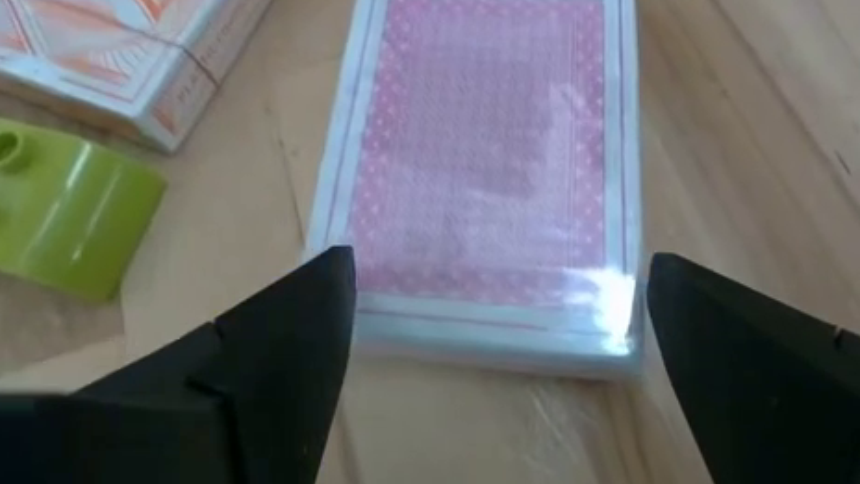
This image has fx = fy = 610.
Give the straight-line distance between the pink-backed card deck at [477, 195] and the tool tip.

2 centimeters

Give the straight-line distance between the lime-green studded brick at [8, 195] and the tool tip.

11 centimeters

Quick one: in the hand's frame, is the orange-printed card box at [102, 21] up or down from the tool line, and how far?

up 4 centimeters

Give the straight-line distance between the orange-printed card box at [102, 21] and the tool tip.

12 centimeters

